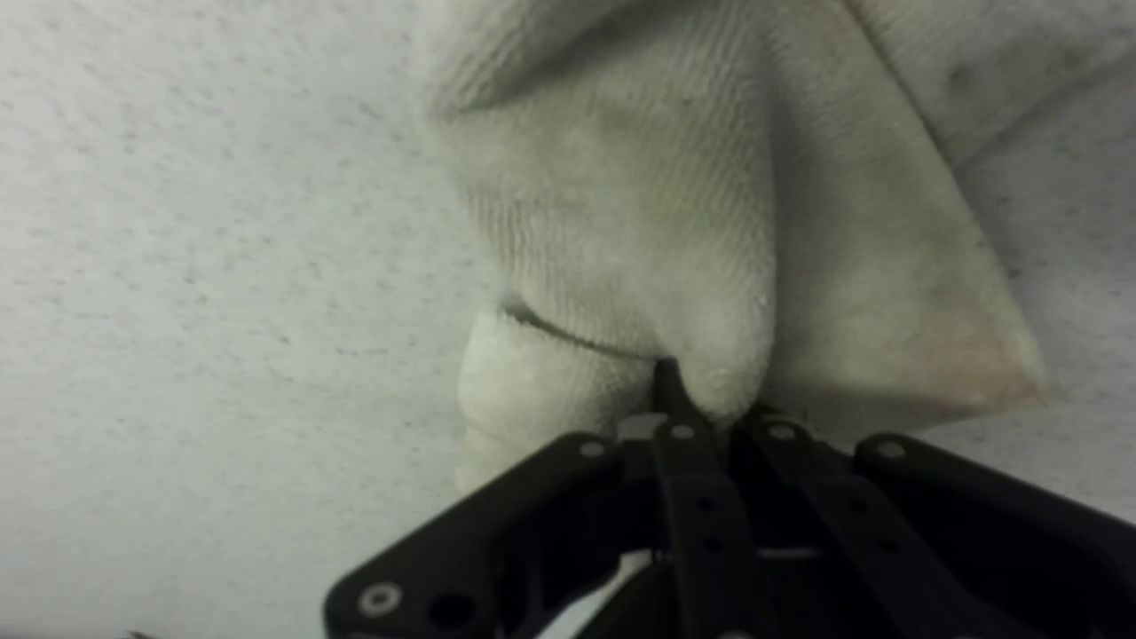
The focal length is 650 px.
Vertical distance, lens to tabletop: 0.137m.
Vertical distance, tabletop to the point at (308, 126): 0.000m.
